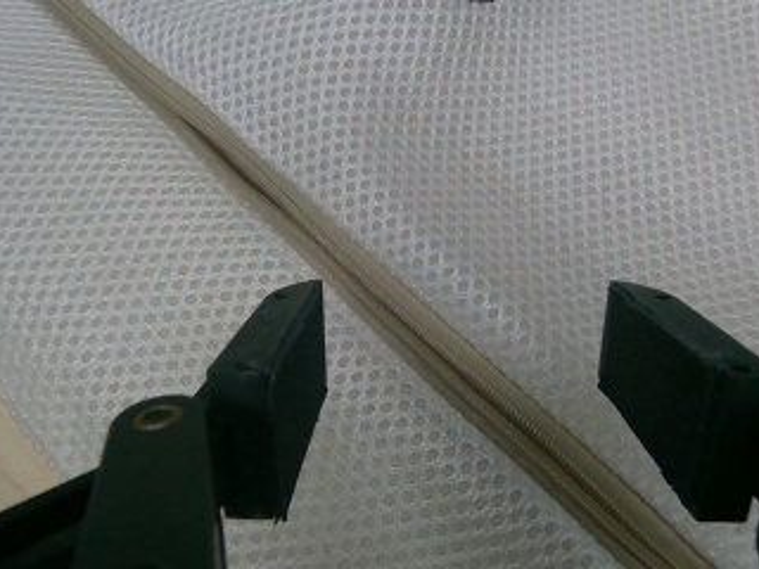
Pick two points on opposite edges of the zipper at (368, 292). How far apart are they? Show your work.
True size: about 1.4 cm
Edges: (353, 309), (389, 271)
Size in pixels = sqrt((389 - 353)^2 + (309 - 271)^2) = 52 px
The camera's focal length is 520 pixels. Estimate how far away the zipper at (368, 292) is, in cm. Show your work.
Distance = focal length * true size / size in pixels = 520 * 1.4 / 52 = 14.0 cm
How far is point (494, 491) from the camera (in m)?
0.130
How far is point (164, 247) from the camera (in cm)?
14.9
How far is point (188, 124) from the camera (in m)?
0.162
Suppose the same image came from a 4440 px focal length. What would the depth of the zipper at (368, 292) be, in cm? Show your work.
Distance = focal length * true size / size in pixels = 4440 * 1.4 / 52 = 119.5 cm
